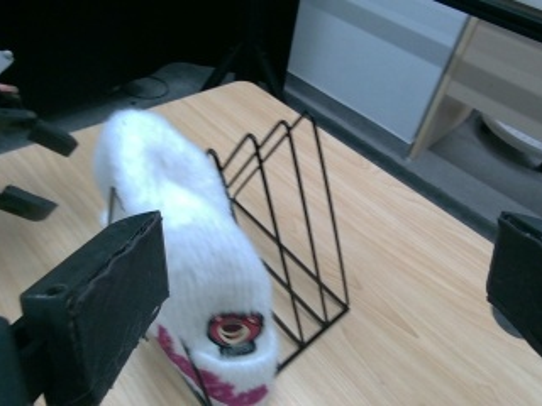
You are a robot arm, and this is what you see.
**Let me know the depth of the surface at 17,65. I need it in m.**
The depth of the surface at 17,65 is 1.244 m.

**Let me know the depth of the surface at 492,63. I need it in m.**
The depth of the surface at 492,63 is 1.167 m.

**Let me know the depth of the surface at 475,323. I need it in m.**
The depth of the surface at 475,323 is 0.367 m.

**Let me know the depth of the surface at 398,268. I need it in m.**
The depth of the surface at 398,268 is 0.409 m.

